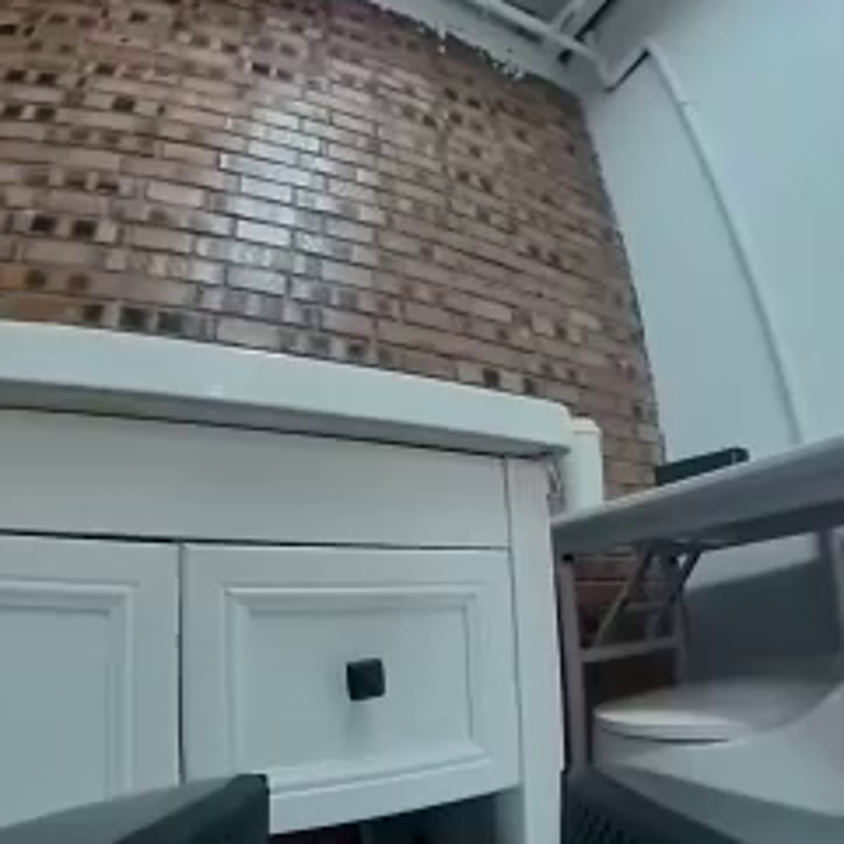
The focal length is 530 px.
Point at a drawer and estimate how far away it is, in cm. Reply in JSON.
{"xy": [358, 677], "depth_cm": 39.0}
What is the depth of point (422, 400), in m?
0.442
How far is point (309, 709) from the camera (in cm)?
38.6
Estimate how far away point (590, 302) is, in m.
1.258
